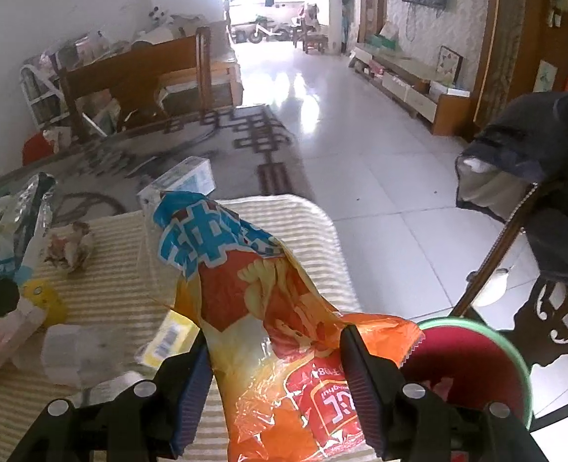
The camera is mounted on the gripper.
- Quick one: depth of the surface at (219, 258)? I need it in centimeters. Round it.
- around 10 cm
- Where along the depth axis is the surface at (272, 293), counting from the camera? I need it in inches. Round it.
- around 4 in
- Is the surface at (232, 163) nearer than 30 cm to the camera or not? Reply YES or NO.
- NO
